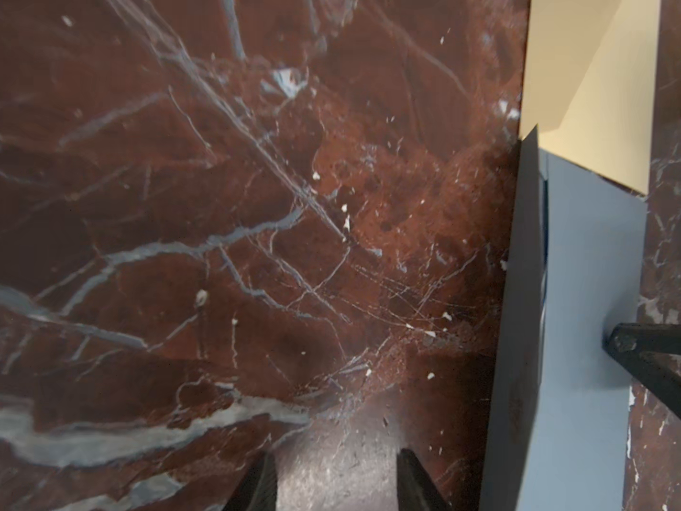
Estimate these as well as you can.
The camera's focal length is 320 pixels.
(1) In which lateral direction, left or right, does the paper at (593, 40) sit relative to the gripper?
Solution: Right
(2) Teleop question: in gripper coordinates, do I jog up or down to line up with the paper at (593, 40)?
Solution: Up
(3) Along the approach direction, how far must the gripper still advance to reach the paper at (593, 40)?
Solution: Roughly 15.8 centimeters
